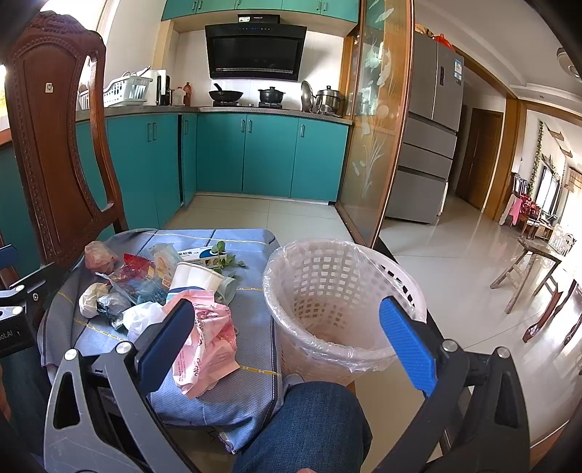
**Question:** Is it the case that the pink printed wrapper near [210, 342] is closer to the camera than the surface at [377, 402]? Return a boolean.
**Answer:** true

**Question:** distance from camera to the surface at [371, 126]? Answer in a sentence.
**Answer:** From the lens, the surface at [371, 126] is about 130.6 cm away.

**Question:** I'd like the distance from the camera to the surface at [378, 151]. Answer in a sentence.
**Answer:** In this image, the depth of the surface at [378, 151] is roughly 120.1 cm.

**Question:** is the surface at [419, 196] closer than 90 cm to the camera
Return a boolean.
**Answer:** false

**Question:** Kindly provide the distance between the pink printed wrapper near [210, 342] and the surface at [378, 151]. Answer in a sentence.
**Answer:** The distance separating the pink printed wrapper near [210, 342] and the surface at [378, 151] is roughly 132.8 cm.

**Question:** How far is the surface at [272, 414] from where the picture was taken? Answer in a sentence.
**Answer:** The camera is separated from the surface at [272, 414] by 20.5 cm.

